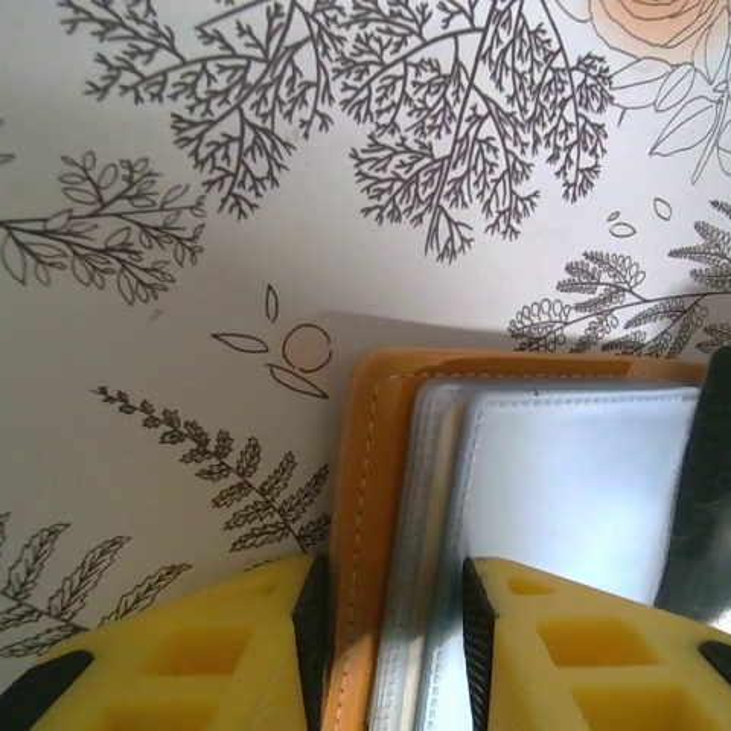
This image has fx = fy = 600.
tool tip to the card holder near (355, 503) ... 0.017m
